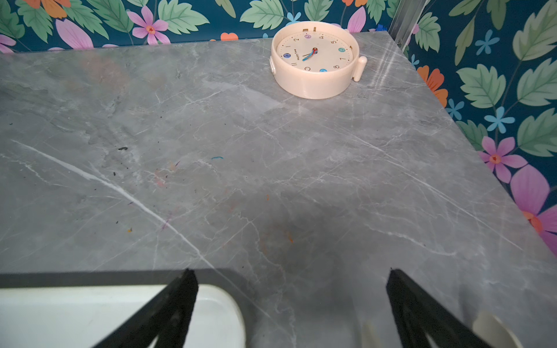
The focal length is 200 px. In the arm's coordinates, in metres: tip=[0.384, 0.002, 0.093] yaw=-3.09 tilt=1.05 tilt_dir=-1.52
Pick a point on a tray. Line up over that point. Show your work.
Tray: at (90, 310)
Spot straight below the gripper: (289, 290)
Offset right in the picture: about -0.150 m
Offset up in the picture: about -0.011 m
Picture right, in the arm's axes = (cos(yaw), sin(yaw)) = (cos(-3.09), sin(-3.09)) = (-0.999, -0.052)
Picture up, in the arm's axes = (-sin(yaw), cos(yaw)) = (0.052, -0.999)
Move = offset right * picture right + offset up * picture up = -0.150 * (-0.999, -0.052) + (-0.011) * (0.052, -0.999) = (0.149, 0.019) m
New position = tip + move = (0.384, 0.002) + (0.149, 0.019) = (0.533, 0.021) m
Distance to move = sqrt(0.149^2 + 0.019^2) = 0.150 m
Lined up before moving (within 0.02 m)? 0.150 >= 0.02, so no
